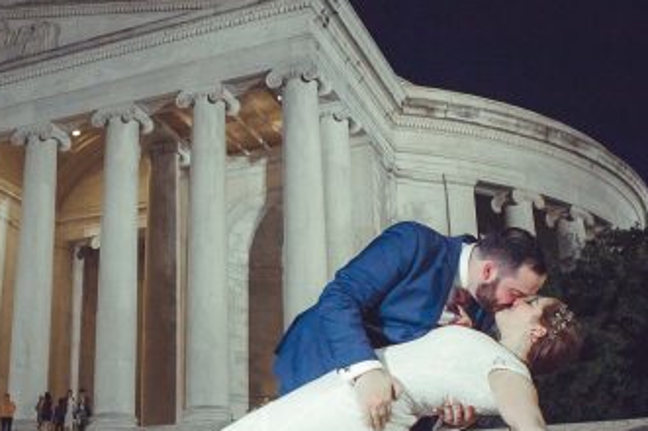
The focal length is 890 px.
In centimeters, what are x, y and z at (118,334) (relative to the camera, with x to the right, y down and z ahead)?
(-531, 307, 2263)

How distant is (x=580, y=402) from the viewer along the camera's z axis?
23.0 metres

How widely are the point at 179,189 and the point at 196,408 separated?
32.2 ft

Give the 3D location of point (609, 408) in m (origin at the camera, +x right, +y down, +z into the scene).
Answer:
(6.86, 4.75, 23.38)

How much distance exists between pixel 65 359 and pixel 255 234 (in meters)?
9.44

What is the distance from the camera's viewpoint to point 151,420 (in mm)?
24877

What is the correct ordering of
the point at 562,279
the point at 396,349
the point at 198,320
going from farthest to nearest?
the point at 562,279
the point at 198,320
the point at 396,349

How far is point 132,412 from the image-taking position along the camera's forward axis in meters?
22.0

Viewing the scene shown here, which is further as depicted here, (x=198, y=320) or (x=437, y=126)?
(x=437, y=126)

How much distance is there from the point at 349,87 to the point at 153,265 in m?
7.74

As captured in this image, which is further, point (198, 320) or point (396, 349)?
point (198, 320)

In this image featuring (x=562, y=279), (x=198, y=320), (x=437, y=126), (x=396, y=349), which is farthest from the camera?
(x=437, y=126)

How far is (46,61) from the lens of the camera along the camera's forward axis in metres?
26.3

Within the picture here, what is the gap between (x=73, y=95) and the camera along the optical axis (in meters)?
25.7

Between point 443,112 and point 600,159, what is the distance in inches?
309

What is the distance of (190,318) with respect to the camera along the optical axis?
71.3 ft

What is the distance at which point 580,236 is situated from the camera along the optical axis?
34.0 meters

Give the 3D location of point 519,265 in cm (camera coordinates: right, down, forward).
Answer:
(91, 24, 450)

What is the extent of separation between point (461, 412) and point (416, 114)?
2736 centimetres

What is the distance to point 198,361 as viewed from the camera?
21.1 metres

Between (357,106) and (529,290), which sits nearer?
(529,290)

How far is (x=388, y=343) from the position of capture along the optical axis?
181 inches

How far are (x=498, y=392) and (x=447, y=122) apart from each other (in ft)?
91.3
